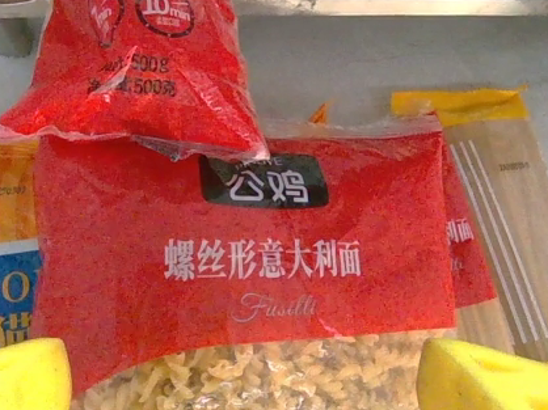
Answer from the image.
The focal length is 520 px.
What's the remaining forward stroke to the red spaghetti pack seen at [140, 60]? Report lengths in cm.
10.2
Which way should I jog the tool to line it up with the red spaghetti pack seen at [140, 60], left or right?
left
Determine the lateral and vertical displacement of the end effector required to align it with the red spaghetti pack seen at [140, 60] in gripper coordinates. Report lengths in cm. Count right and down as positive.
(-3.4, -3.1)
